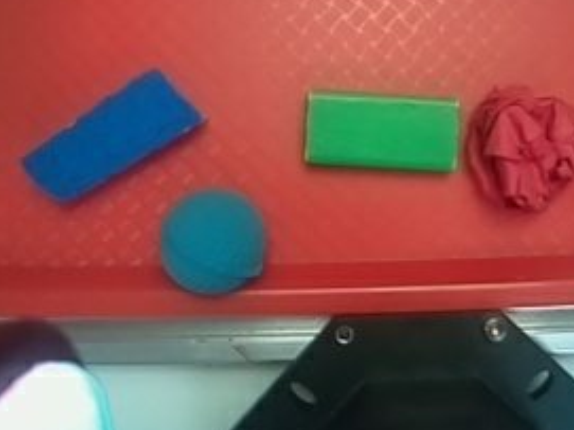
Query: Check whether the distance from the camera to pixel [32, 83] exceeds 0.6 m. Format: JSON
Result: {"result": false}
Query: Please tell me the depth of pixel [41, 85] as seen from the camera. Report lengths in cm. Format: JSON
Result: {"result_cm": 30.4}
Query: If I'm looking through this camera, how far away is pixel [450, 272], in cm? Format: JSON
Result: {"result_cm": 28.8}
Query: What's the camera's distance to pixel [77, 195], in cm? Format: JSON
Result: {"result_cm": 29.9}
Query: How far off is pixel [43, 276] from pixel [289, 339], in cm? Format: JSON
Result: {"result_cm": 10.5}
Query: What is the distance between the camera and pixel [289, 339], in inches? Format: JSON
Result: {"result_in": 11.8}
